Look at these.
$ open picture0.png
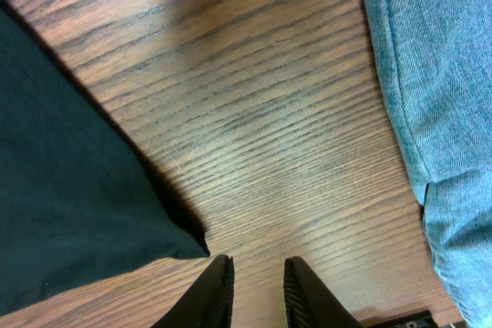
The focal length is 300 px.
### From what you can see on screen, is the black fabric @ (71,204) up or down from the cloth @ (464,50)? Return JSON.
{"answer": "down"}

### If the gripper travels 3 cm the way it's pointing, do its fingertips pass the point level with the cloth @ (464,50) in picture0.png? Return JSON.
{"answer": false}

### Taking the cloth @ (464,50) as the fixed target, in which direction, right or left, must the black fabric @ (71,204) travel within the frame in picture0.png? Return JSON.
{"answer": "right"}

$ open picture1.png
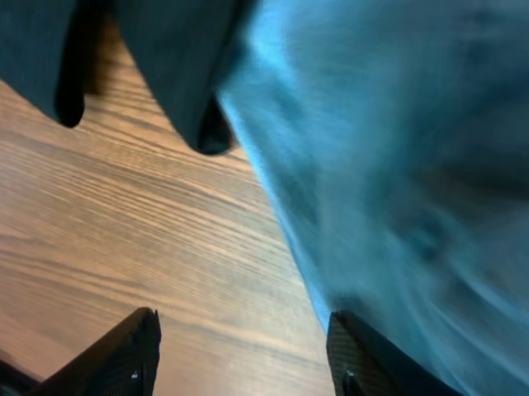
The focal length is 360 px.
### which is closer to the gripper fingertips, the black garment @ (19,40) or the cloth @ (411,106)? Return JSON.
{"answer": "cloth"}

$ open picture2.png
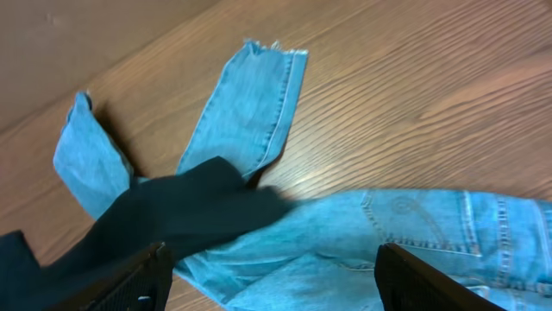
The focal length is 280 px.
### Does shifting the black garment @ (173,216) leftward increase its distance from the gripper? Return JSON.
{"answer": true}

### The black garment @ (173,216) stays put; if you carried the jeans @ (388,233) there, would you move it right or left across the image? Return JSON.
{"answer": "left"}

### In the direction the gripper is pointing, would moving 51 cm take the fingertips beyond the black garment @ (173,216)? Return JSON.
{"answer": true}

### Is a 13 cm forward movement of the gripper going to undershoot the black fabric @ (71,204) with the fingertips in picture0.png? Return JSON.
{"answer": false}

